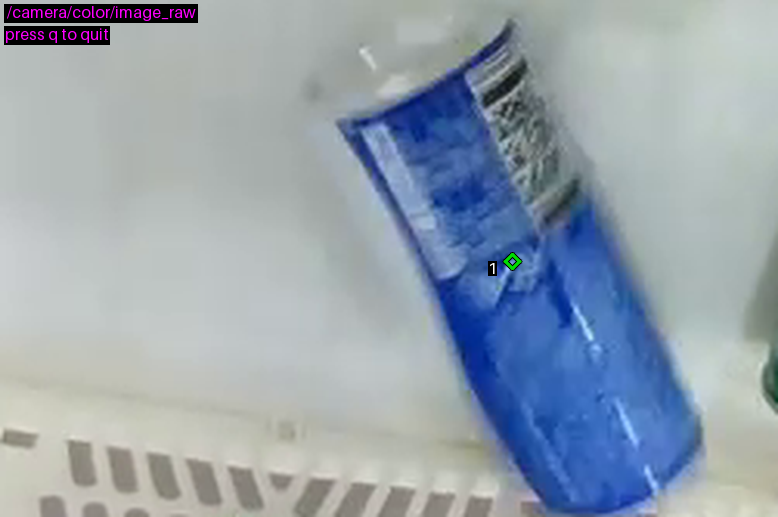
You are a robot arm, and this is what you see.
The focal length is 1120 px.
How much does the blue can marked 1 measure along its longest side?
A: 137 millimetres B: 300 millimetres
A
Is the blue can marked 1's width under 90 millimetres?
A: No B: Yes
B
